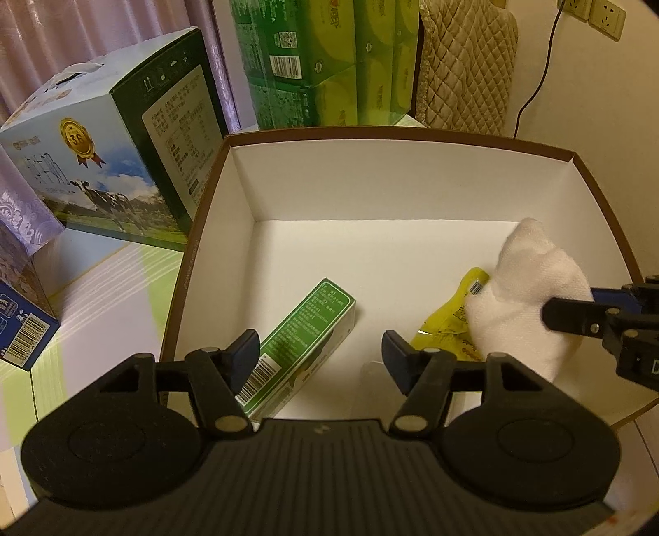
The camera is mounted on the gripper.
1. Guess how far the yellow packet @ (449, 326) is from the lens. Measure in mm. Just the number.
244
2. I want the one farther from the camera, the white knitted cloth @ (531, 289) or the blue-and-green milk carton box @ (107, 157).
blue-and-green milk carton box
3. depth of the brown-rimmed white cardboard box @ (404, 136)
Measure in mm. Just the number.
231
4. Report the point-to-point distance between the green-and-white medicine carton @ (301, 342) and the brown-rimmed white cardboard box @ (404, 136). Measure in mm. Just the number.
178
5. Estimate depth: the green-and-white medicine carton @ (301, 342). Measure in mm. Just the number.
200
